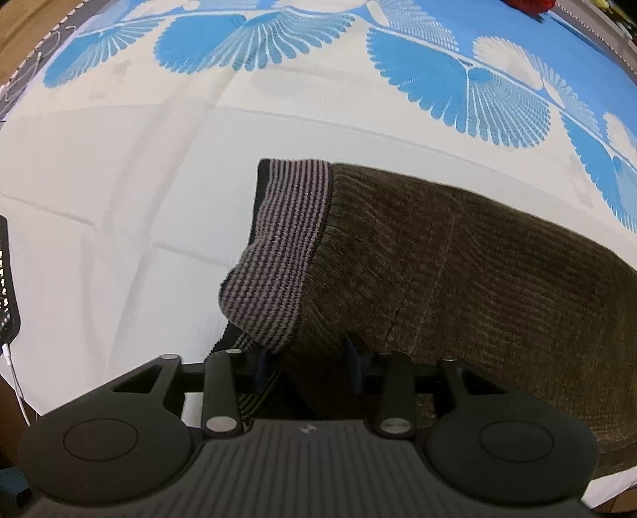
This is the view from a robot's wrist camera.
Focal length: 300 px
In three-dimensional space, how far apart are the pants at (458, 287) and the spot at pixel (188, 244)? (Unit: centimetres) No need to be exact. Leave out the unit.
19
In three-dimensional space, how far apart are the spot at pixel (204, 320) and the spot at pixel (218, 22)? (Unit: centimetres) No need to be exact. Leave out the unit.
39
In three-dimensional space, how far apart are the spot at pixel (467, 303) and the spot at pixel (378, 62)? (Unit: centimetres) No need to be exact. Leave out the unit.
28
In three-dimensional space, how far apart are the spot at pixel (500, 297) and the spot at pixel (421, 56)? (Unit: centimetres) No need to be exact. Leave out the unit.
30
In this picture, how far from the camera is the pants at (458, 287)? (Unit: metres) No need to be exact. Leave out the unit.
0.17
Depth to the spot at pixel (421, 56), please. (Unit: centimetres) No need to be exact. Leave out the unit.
28
